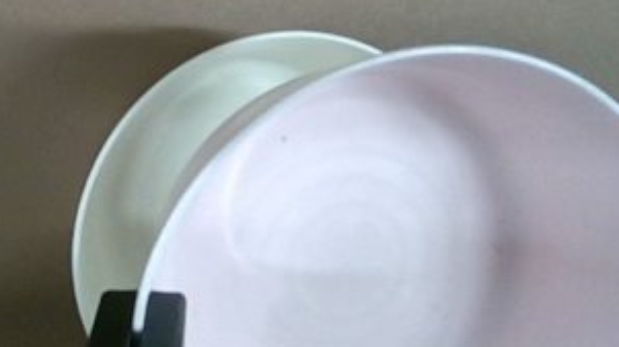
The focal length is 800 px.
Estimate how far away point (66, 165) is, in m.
0.237
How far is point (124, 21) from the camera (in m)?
0.237
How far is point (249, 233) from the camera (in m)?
0.191
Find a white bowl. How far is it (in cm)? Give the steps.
Pixel: (128, 200)
Opposite edges: (72, 255), (305, 31)
Span in the image = sqrt((305 - 72)**2 + (255 - 31)**2) = 323 px
Real span ~ 9.5 cm
Depth = focal length * real span / span in the image = 800 * 9.5 / 323 = 23.5 cm
